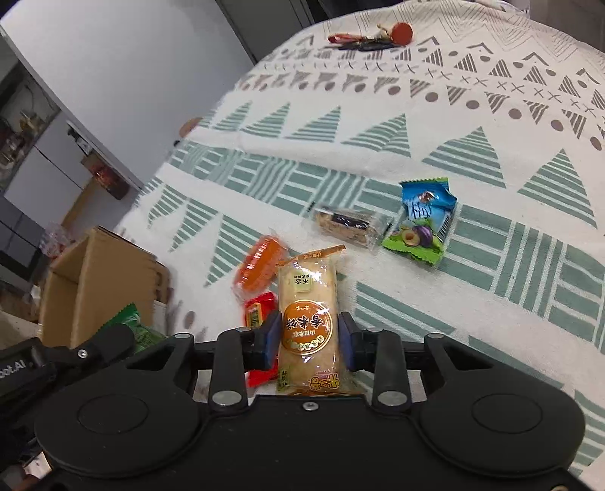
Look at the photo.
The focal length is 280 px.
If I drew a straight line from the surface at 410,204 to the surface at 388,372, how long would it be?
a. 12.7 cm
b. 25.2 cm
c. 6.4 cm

a

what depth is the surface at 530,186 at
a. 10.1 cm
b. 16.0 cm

b

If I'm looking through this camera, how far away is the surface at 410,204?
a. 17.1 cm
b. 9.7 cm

a

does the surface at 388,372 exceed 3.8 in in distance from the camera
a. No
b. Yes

a

